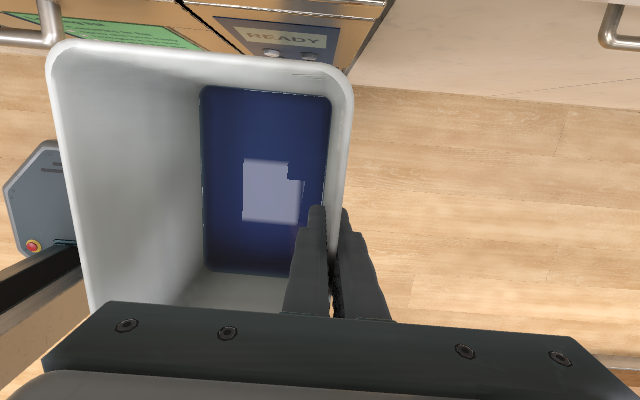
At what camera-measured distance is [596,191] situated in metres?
1.142

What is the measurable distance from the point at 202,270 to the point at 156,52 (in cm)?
22.2

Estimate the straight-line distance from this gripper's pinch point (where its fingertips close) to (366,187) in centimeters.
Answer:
95.2

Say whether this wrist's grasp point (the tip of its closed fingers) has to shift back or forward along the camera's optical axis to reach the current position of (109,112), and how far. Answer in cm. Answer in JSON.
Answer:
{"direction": "back", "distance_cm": 6.7}

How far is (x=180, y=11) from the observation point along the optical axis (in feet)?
0.872

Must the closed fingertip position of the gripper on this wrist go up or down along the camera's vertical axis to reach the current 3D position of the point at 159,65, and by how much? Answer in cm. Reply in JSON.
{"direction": "up", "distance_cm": 8.1}

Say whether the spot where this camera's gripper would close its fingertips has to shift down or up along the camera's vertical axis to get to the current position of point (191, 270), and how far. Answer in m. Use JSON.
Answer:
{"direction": "down", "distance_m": 0.050}

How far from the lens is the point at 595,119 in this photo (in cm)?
105.9

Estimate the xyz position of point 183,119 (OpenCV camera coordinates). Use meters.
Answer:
(-0.107, -0.063, 0.217)

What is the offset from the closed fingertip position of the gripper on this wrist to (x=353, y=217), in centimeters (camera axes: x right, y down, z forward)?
(13.8, 5.9, 97.0)

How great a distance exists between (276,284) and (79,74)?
218 millimetres

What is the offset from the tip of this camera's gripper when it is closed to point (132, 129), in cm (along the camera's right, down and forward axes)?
(-11.3, -5.6, -4.8)

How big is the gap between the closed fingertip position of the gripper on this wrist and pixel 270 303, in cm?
10.1

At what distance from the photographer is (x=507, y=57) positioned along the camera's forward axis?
404mm

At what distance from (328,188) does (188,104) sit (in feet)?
0.449

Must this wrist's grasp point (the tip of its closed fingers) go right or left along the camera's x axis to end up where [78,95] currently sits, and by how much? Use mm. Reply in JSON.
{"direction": "left", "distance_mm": 112}

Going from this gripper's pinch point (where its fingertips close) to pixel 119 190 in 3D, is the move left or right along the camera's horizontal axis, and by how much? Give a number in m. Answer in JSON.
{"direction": "left", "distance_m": 0.116}

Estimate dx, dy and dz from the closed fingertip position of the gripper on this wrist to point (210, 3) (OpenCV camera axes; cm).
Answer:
(-10.2, -18.9, 3.6)

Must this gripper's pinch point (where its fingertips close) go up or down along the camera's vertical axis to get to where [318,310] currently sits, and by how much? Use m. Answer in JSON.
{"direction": "down", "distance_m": 0.022}

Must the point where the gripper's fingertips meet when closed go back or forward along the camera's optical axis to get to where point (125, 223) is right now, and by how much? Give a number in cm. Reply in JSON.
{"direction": "back", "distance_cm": 4.7}
